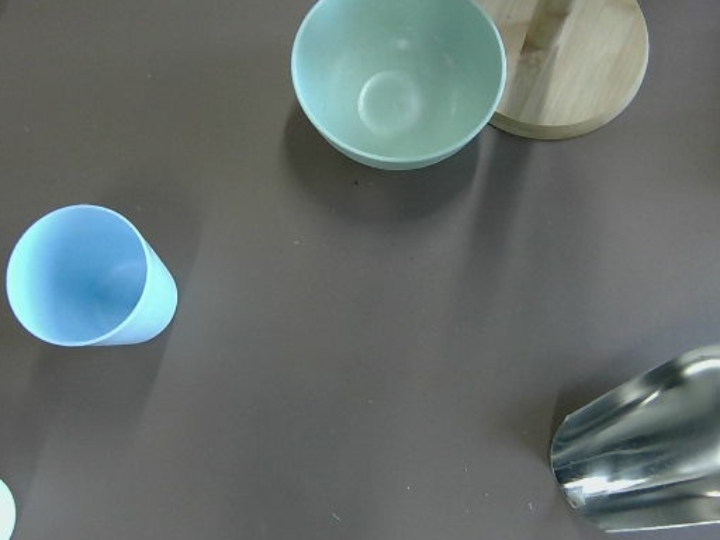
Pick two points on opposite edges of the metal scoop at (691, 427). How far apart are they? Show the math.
True size ≈ 9.8 cm
Endpoints: (683, 354), (703, 523)
Size in pixels = √((703 − 683)² + (523 − 354)²) = 170 px
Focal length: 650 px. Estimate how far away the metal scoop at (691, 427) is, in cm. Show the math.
Distance from the camera = focal length × true size ÷ size in pixels = 650 × 9.8 ÷ 170 = 37.5 cm
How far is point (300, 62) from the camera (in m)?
0.41
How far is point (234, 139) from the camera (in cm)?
45.6
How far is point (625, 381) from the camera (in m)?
0.42
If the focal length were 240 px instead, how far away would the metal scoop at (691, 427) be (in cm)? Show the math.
Distance from the camera = focal length × true size ÷ size in pixels = 240 × 9.8 ÷ 170 = 13.8 cm
